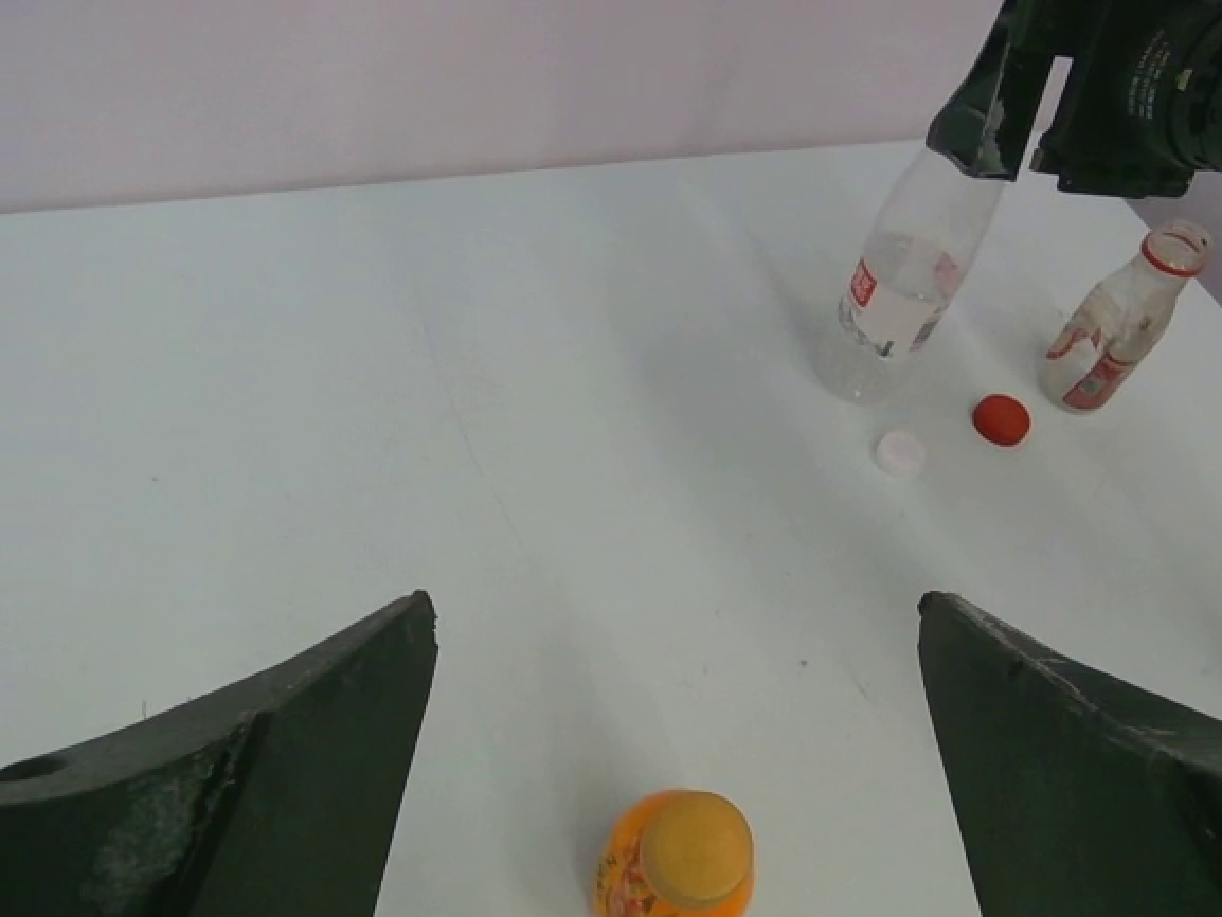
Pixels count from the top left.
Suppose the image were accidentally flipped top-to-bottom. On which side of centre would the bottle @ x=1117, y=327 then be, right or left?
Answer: right
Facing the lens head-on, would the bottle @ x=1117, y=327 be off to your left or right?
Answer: left
